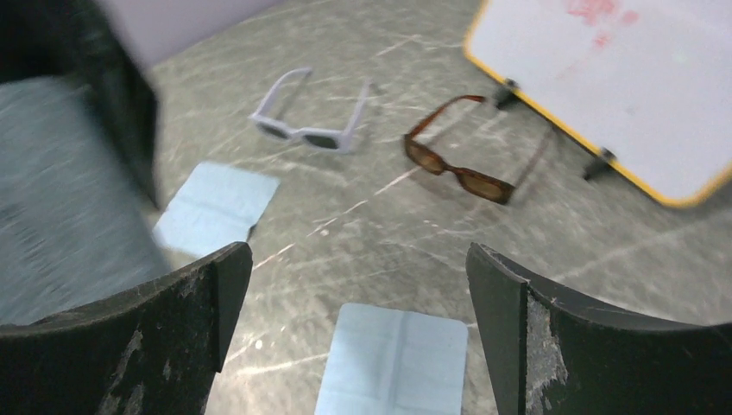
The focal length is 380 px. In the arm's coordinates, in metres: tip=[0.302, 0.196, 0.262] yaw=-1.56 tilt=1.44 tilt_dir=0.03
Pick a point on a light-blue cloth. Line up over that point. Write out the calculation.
Light-blue cloth: pixel (394, 367)
Going straight down, the gripper lands at: (404, 366)
Error right in the image ≈ -0.009 m
Error up in the image ≈ 0.000 m
Image right, in the arm's axes = (cos(yaw), sin(yaw)) = (cos(-1.56), sin(-1.56)) = (0.011, -1.000)
Image up, in the arm's axes = (-sin(yaw), cos(yaw)) = (1.000, 0.011)
Move = error right * image right + error up * image up = -0.009 * (0.011, -1.000) + 0.000 * (1.000, 0.011) = (0.000, 0.009) m
New position = tip + move = (0.302, 0.196) + (0.000, 0.009) = (0.302, 0.205) m
Distance to move = sqrt(0.000^2 + 0.009^2) = 0.009 m
Lined up before moving (within 0.02 m)? 0.009 < 0.02, so yes
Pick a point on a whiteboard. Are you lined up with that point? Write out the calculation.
Whiteboard: pixel (618, 65)
Going straight down, the gripper lands at: (404, 366)
Error right in the image ≈ 0.248 m
Error up in the image ≈ 0.277 m
Image right, in the arm's axes = (cos(yaw), sin(yaw)) = (cos(-1.56), sin(-1.56)) = (0.011, -1.000)
Image up, in the arm's axes = (-sin(yaw), cos(yaw)) = (1.000, 0.011)
Move = error right * image right + error up * image up = 0.248 * (0.011, -1.000) + 0.277 * (1.000, 0.011) = (0.280, -0.245) m
New position = tip + move = (0.302, 0.196) + (0.280, -0.245) = (0.582, -0.049) m
Distance to move = sqrt(0.280^2 + (-0.245)^2) = 0.372 m
Lined up (within 0.02 m)? 0.372 >= 0.02, so no
